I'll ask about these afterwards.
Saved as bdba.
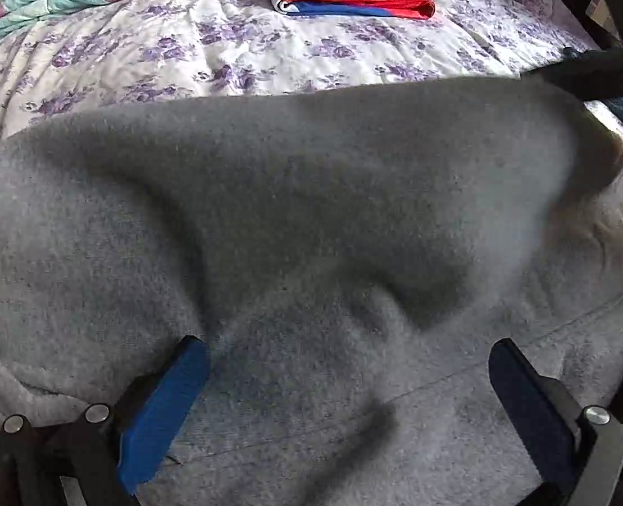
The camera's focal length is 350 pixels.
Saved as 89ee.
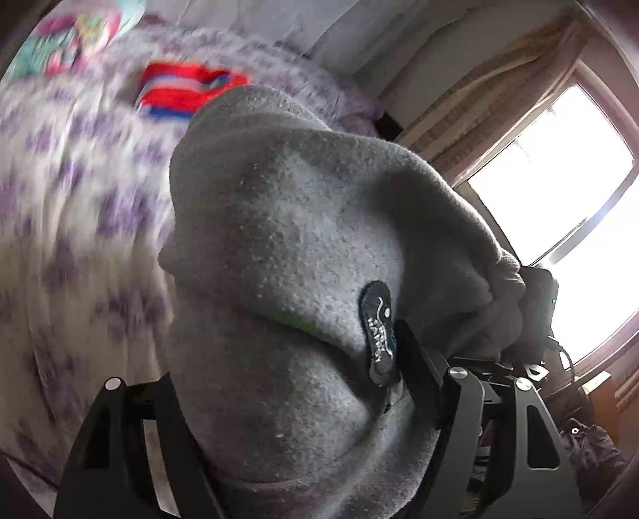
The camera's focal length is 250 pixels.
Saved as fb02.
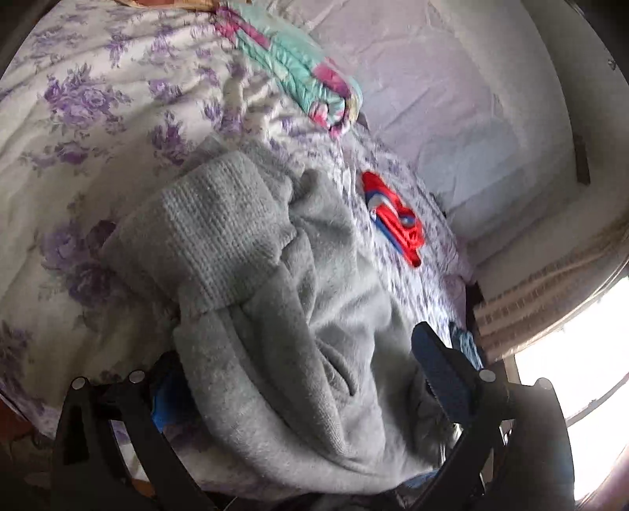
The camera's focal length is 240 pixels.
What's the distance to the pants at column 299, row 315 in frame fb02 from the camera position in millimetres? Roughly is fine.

Roughly 83 millimeters.

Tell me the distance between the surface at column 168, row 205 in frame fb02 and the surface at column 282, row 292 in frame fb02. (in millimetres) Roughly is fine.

Roughly 50 millimeters.

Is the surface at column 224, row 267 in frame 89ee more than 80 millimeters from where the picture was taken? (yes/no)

No.

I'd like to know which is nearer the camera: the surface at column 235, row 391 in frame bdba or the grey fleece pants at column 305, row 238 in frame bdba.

The surface at column 235, row 391 in frame bdba.

